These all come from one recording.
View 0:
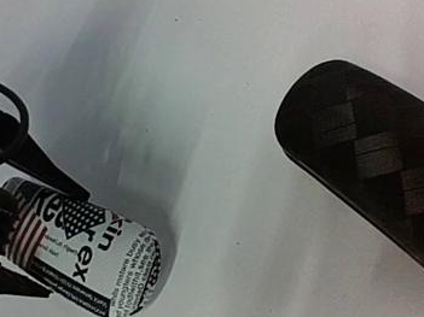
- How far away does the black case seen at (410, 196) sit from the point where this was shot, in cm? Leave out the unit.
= 17
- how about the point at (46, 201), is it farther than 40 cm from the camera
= no
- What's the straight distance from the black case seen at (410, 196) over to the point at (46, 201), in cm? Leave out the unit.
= 20
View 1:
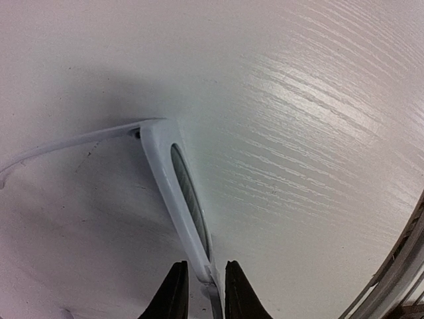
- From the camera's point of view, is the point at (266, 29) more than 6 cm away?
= yes
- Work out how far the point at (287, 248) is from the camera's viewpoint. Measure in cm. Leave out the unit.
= 12
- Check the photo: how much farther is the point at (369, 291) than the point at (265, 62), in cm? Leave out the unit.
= 3
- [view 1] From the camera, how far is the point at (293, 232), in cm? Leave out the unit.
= 11
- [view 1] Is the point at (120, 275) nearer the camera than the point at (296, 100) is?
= no
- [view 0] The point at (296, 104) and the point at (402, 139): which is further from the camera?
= point at (296, 104)
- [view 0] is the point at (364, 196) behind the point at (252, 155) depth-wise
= no
